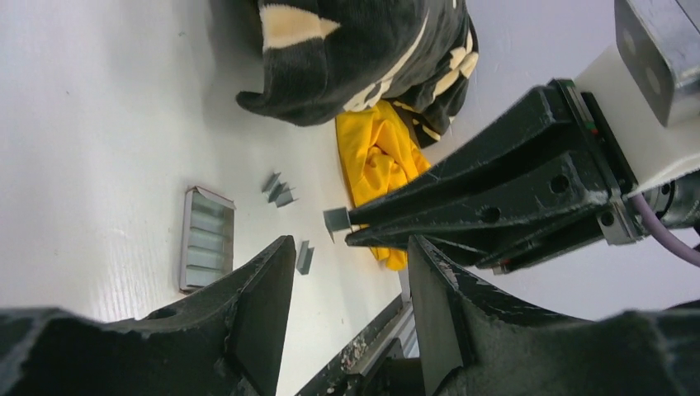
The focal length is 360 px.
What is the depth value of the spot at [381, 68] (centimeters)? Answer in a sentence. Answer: From the lens, the spot at [381, 68] is about 29.7 cm away.
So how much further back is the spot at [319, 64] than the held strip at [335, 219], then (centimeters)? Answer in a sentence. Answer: Measured from the camera, the spot at [319, 64] sits behind the held strip at [335, 219] by 6.0 cm.
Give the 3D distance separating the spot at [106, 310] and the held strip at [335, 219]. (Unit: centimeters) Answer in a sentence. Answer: The actual distance between the spot at [106, 310] and the held strip at [335, 219] is close to 12.4 cm.
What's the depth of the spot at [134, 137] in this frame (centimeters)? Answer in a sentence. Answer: Relative to the camera, the spot at [134, 137] sits at a depth of 21.7 cm.
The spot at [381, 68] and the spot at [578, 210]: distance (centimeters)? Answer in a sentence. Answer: The vector from the spot at [381, 68] to the spot at [578, 210] has a length of 20.2 cm.
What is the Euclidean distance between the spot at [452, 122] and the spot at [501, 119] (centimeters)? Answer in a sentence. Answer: Measured in 3D, the distance from the spot at [452, 122] to the spot at [501, 119] is 64.6 cm.
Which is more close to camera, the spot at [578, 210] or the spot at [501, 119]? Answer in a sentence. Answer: Weighing the spot at [578, 210] against the spot at [501, 119] for camera distance, the nearer is the spot at [578, 210].
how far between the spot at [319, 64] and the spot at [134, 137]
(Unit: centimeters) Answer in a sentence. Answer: The spot at [134, 137] lies at a distance from the spot at [319, 64] of about 13.0 cm.
